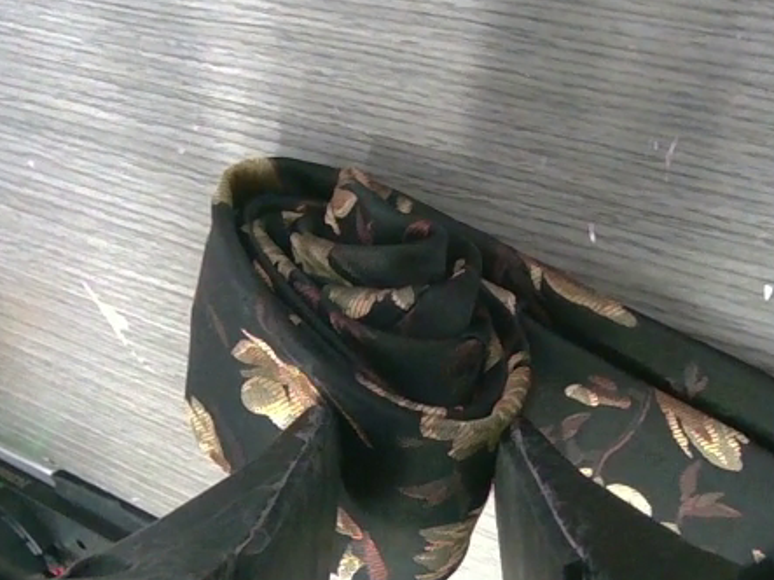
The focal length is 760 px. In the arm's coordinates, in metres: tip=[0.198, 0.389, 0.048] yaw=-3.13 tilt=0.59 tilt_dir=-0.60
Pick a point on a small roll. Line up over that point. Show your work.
Small roll: pixel (390, 304)
Going straight down, the gripper lands at: (415, 431)
Error right in the image ~ -0.005 m
Error up in the image ~ 0.028 m
Image right, in the arm's axes = (cos(yaw), sin(yaw)) = (cos(-3.13), sin(-3.13)) = (-1.000, -0.012)
Image up, in the arm's axes = (-sin(yaw), cos(yaw)) = (0.012, -1.000)
Move = error right * image right + error up * image up = -0.005 * (-1.000, -0.012) + 0.028 * (0.012, -1.000) = (0.005, -0.028) m
Goal = tip + move = (0.198, 0.389) + (0.005, -0.028) = (0.203, 0.361) m
Length of the move = sqrt(0.005**2 + (-0.028)**2) = 0.028 m
Lined up before the move (within 0.02 m)? 0.028 >= 0.02, so no
